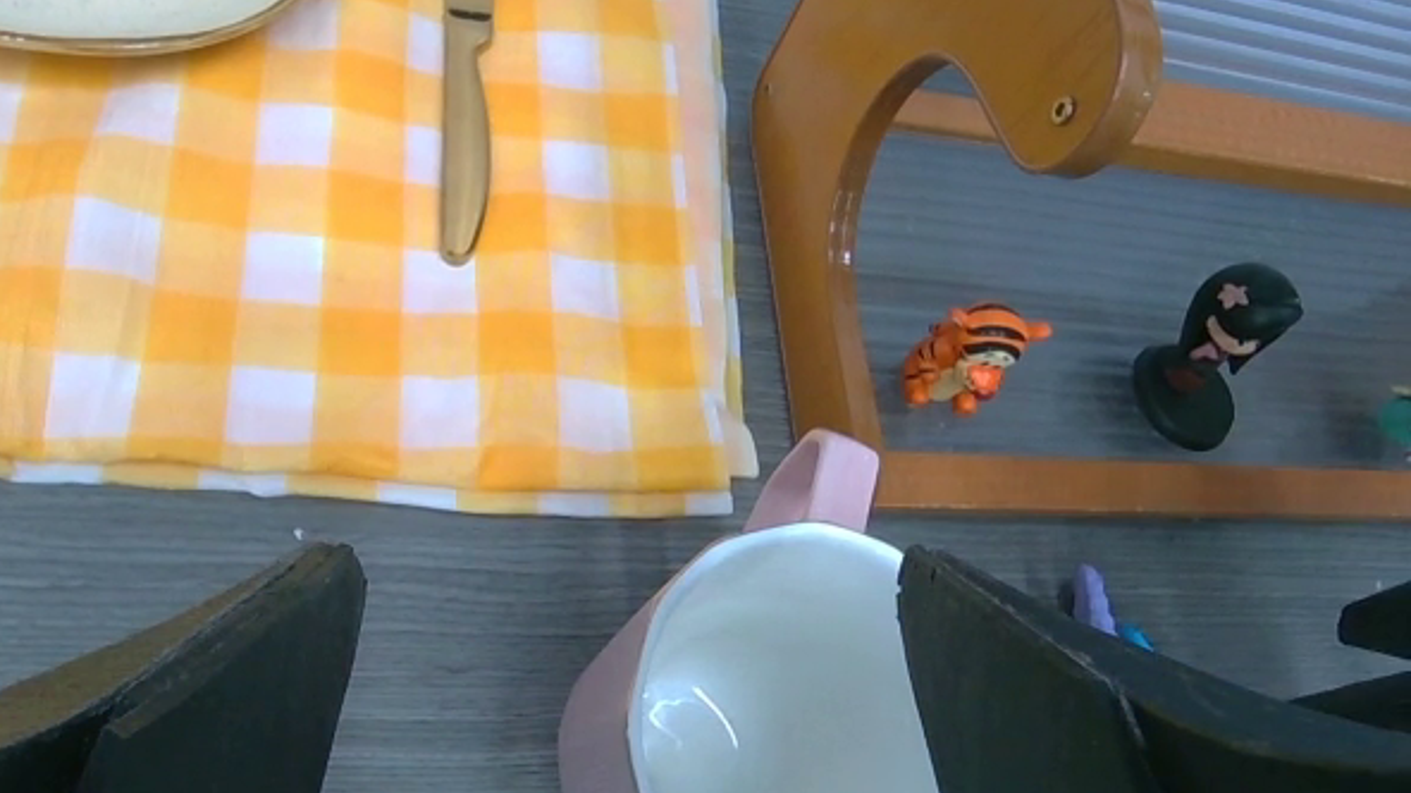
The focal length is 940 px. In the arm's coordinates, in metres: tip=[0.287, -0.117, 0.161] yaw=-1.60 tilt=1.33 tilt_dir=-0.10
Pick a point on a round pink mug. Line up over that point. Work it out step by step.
Round pink mug: pixel (600, 775)
Spot straight below the gripper: (497, 719)
Gap right in the image ≈ 0.013 m
Gap up in the image ≈ -0.023 m
Image right, in the arm's axes = (cos(yaw), sin(yaw)) = (cos(-1.60), sin(-1.60)) = (-0.029, -1.000)
Image up, in the arm's axes = (-sin(yaw), cos(yaw)) = (1.000, -0.029)
Move = gap right * image right + gap up * image up = 0.013 * (-0.029, -1.000) + (-0.023) * (1.000, -0.029) = (-0.023, -0.012) m
Target = tip + move = (0.287, -0.117) + (-0.023, -0.012) = (0.264, -0.129) m
Distance to move = sqrt((-0.023)^2 + (-0.012)^2) = 0.026 m
Lined up before the move (within 0.02 m)? 0.026 >= 0.02, so no
